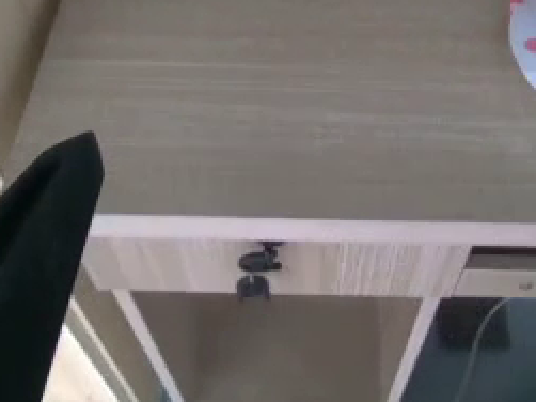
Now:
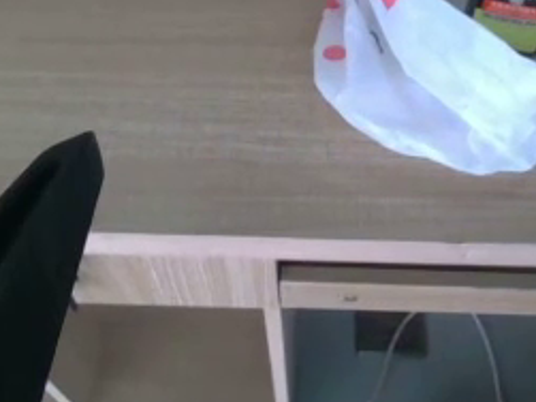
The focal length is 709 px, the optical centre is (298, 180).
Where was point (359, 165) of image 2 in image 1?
out of view
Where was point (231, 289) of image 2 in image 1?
[413, 277]
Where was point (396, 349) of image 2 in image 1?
[480, 343]
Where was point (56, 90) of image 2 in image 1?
[253, 82]
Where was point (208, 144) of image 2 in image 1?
[412, 134]
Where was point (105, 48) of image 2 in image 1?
[293, 41]
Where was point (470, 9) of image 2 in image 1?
out of view
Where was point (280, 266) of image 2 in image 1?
[473, 253]
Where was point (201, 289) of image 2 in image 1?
[383, 279]
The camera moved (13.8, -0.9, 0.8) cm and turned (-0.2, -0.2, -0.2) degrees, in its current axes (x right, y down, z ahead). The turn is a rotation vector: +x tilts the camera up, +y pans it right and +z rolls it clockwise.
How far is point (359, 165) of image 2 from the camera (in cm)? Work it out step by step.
In image 1: out of view, so can't triangulate
Estimated depth ≈ 45.9 cm
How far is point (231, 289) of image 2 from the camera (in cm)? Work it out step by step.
In image 1: (413, 277)
Lens distortion: small
Without the rotation = (413, 277) rotated by (0.2, 0.2, 0.2) degrees = (415, 275)
Shift in x = 415 - 231 = 184 px
Pixels from centre = 415 - 298 = 117 px
Depth = (focal length · move right - pixels from centre · move ahead) / shift = (709 · 13.8 - 117 · 0.8) / 184 = (9784.2 - 93.6) / 184 = 9690.6 / 184 = 52.7 cm
